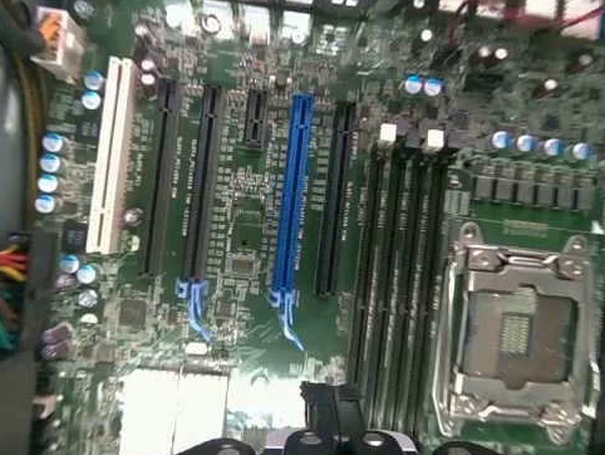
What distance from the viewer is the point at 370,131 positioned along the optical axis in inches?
9.25

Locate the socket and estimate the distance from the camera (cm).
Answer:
(516, 328), 23.8 cm

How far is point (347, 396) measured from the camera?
13.0cm

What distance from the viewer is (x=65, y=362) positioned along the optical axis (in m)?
0.226

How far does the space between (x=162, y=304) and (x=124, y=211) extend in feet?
0.150

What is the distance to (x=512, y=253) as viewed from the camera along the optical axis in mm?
239

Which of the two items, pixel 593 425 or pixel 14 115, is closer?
pixel 14 115

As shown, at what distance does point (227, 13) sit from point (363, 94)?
0.245 ft

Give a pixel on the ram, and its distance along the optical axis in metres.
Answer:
(393,298), 0.235 metres

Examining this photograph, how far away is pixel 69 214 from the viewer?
223 millimetres

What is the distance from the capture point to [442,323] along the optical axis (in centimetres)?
23.7

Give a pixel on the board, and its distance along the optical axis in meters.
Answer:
(236,285), 0.231 meters

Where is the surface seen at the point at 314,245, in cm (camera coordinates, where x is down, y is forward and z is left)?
(0.8, 23.3, -0.6)

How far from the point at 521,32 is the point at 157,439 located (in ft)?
0.831

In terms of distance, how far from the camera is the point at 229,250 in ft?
0.758

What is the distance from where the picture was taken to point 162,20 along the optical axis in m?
0.229

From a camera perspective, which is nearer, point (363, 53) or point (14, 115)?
point (14, 115)

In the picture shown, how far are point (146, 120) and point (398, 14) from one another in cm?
13.0

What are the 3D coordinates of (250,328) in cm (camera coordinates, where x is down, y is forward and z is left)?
(4.7, 23.2, 2.4)
